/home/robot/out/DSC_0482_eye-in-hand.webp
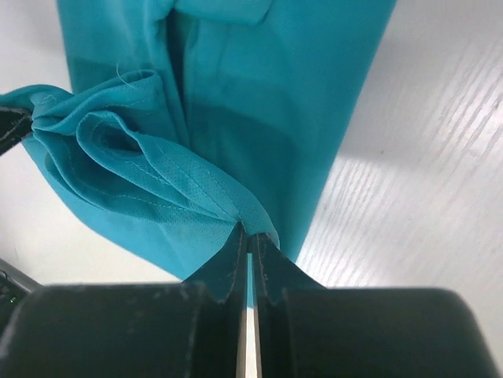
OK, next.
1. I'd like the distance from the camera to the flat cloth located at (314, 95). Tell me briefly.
Looks like 16.7 cm.
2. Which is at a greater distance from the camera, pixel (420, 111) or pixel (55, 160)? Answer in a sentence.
Pixel (55, 160) is the more distant one.
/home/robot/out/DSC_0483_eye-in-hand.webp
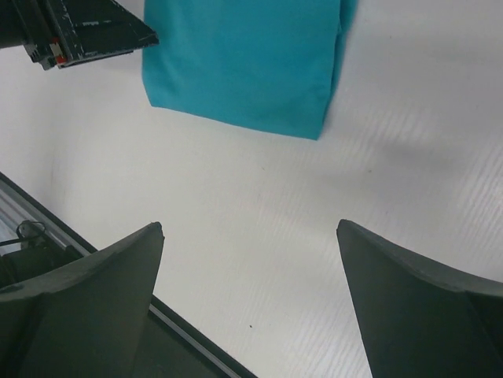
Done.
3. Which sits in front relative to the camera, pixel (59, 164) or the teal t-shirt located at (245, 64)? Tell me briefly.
Looks like the teal t-shirt located at (245, 64).
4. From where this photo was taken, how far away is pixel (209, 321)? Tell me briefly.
Roughly 37.0 cm.
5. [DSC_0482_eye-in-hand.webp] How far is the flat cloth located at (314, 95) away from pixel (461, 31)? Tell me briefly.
approx 6.9 cm
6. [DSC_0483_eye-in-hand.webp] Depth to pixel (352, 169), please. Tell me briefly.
Close to 25.7 cm.
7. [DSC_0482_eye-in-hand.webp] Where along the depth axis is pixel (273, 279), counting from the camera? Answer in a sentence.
Pixel (273, 279) sits about 7.9 cm away.
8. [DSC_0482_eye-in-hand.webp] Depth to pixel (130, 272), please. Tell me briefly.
32.9 cm from the camera.
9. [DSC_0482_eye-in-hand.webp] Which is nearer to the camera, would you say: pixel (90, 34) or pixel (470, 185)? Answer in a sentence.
Pixel (470, 185) is in front.
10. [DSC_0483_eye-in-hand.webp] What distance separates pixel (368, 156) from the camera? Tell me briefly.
About 25.0 cm from the camera.
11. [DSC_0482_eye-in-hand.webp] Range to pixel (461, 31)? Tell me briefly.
Close to 13.5 cm.
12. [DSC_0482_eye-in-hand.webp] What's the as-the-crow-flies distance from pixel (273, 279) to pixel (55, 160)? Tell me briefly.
About 15.9 cm.
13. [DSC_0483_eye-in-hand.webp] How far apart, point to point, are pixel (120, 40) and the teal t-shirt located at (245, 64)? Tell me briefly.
Somewhere around 11.5 cm.
